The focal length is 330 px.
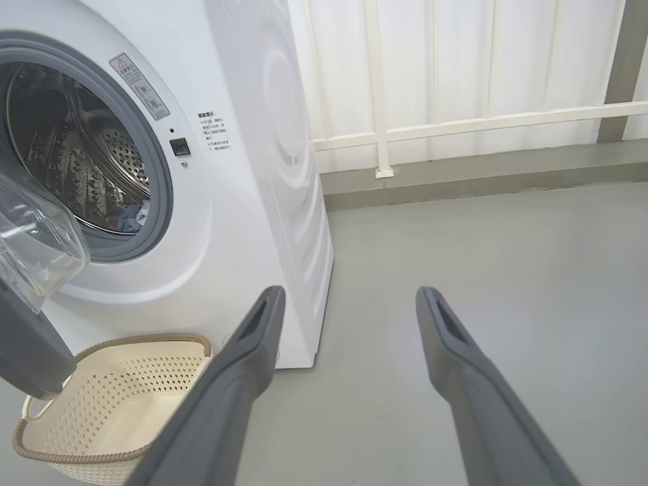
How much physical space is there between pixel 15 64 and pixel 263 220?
40.9 centimetres

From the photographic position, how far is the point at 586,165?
98.7 centimetres

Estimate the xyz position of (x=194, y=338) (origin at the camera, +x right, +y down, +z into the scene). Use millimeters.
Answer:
(-224, 166, 581)

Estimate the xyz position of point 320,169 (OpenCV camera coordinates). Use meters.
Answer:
(-0.010, -0.291, 1.304)

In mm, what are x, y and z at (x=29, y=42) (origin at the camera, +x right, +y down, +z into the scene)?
(-345, -234, 378)

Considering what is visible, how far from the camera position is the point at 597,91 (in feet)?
3.354

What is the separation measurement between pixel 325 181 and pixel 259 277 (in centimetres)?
80.5

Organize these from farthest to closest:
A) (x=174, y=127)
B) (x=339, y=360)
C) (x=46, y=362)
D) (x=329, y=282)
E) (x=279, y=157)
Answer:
1. (x=329, y=282)
2. (x=339, y=360)
3. (x=279, y=157)
4. (x=174, y=127)
5. (x=46, y=362)

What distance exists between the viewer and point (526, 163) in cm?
108.2

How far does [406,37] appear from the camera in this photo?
1.033m

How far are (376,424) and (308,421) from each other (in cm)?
11.0

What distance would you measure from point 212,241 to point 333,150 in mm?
865

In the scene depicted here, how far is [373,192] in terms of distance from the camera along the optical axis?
3.790 ft

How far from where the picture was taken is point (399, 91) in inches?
43.89

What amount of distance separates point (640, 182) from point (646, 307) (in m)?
0.642

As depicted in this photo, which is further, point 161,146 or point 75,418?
point 75,418

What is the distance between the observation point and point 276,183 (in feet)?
1.660

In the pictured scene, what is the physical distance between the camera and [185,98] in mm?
392

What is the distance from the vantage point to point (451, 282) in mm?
753

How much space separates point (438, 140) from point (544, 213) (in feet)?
1.552

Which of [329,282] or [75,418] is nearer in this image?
[75,418]

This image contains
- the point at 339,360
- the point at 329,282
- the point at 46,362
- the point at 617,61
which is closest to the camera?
the point at 46,362

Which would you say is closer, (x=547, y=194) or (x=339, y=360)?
(x=339, y=360)
